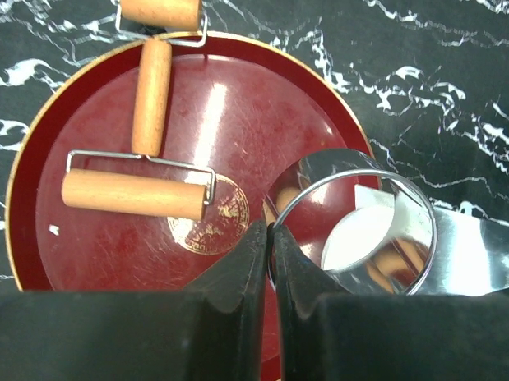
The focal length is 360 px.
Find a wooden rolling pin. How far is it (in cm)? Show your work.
Pixel: (103, 191)
Opposite edges: (62, 186), (202, 203)
Size in pixels = √((202 − 62)² + (203 − 186)²) = 141 px
True size ≈ 10.4 cm
Distance from the camera = focal length × true size / size in pixels = 360 × 10.4 / 141 = 26.6 cm
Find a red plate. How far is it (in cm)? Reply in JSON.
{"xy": [258, 113], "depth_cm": 32.0}
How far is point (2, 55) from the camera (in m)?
0.291
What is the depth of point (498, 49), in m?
0.367
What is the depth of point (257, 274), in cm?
9.1
